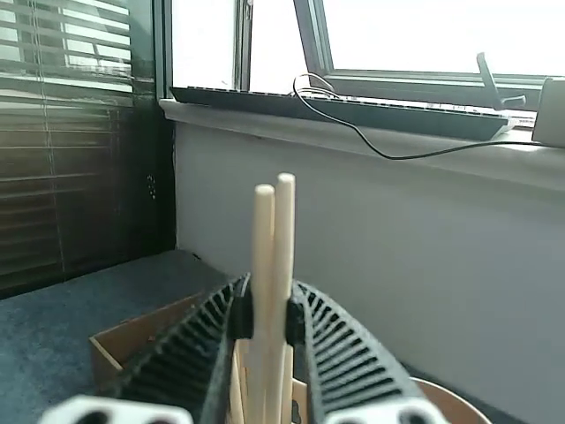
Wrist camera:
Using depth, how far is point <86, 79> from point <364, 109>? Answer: 42.9 cm
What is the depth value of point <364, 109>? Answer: 40.2 cm
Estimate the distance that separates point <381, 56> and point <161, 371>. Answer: 81.7 cm
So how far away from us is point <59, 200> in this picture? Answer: 60.3 cm
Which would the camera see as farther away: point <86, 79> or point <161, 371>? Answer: point <86, 79>
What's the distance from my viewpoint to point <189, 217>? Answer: 70.3 cm
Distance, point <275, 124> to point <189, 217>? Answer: 29.5 cm
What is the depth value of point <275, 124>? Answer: 48.6 cm
